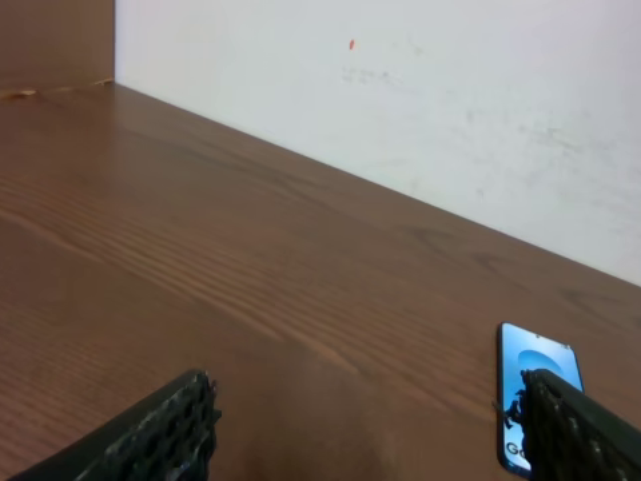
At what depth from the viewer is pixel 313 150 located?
0.635 metres

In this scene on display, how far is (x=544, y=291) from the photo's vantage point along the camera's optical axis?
48.3cm

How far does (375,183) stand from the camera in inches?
24.40

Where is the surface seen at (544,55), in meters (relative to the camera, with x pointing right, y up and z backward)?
(0.264, 0.219, -0.486)

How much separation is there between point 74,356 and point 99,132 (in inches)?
13.61

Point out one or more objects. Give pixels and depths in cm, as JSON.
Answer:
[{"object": "pale wall", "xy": [494, 120], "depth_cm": 53.5}]

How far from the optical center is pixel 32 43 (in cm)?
56.3

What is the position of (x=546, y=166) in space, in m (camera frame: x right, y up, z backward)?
(0.295, 0.097, -0.537)

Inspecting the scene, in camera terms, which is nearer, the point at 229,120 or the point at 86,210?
the point at 86,210

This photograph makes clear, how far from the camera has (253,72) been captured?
617 mm

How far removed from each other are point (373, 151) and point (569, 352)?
1.174 ft

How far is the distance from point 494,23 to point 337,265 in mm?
343

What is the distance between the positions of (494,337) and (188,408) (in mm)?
358

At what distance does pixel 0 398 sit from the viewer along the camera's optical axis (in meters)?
0.251

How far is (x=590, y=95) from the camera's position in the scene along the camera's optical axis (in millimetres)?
486

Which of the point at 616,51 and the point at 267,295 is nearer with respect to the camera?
the point at 267,295

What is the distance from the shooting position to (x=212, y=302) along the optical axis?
1.143ft

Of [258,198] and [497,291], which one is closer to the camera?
[497,291]
